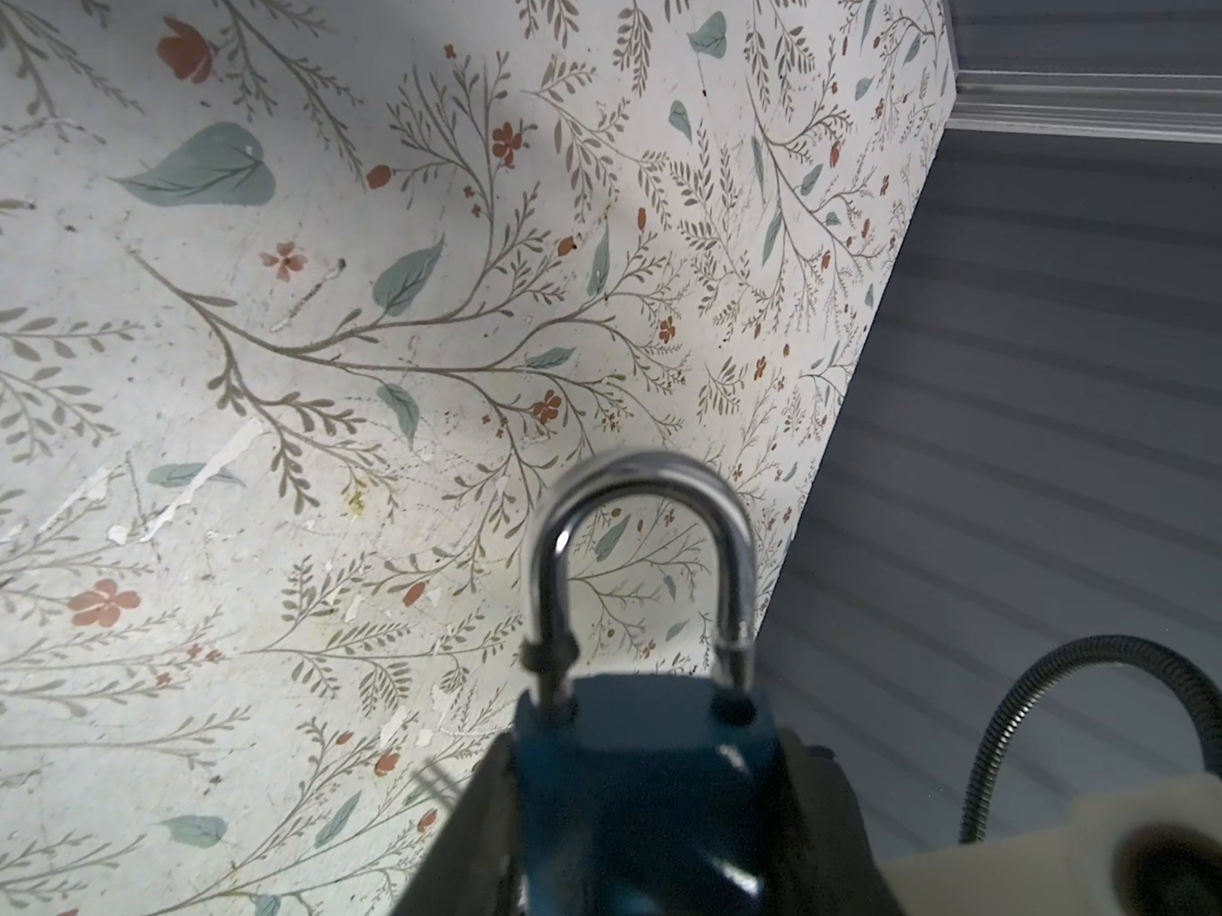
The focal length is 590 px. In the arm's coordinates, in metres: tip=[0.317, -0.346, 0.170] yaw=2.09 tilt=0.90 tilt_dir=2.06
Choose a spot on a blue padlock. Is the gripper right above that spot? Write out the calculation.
Blue padlock: pixel (647, 757)
Where the gripper would land: (633, 769)
Offset right in the image ~ -0.006 m (measured in the arm's xy plane; from this camera angle, the point appears right of the landing spot)
Offset up in the image ~ 0.016 m
Image right, in the arm's axes = (cos(yaw), sin(yaw)) = (cos(2.09), sin(2.09)) = (-0.496, 0.868)
Image up, in the arm's axes = (-sin(yaw), cos(yaw)) = (-0.868, -0.496)
Move = offset right * image right + offset up * image up = -0.006 * (-0.496, 0.868) + 0.016 * (-0.868, -0.496) = (-0.011, -0.013) m
New position = tip + move = (0.317, -0.346) + (-0.011, -0.013) = (0.306, -0.359) m
Length of the move = sqrt((-0.011)**2 + (-0.013)**2) = 0.017 m
Lined up (within 0.02 m)? 0.017 < 0.02, so yes
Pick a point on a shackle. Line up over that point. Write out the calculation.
Shackle: pixel (670, 475)
Where the gripper would land: (633, 769)
Offset right in the image ~ 0.012 m
Offset up in the image ~ 0.045 m
Image right, in the arm's axes = (cos(yaw), sin(yaw)) = (cos(2.09), sin(2.09)) = (-0.496, 0.868)
Image up, in the arm's axes = (-sin(yaw), cos(yaw)) = (-0.868, -0.496)
Move = offset right * image right + offset up * image up = 0.012 * (-0.496, 0.868) + 0.045 * (-0.868, -0.496) = (-0.045, -0.012) m
New position = tip + move = (0.317, -0.346) + (-0.045, -0.012) = (0.272, -0.358) m
Length of the move = sqrt((-0.045)**2 + (-0.012)**2) = 0.047 m
Lined up to begin with (within 0.02 m)? 0.047 >= 0.02, so no
